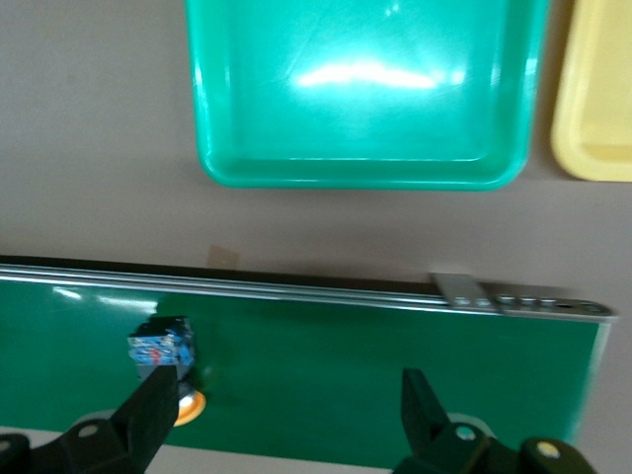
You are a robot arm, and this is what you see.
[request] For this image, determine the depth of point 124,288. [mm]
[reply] ~296 millimeters.
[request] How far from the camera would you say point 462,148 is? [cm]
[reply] ~30.5 centimeters.
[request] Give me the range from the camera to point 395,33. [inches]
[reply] ~11.3 inches.
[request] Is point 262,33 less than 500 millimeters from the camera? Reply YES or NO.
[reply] YES.
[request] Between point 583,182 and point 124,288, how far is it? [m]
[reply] ~0.371 meters.
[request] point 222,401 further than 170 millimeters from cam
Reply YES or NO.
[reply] YES.
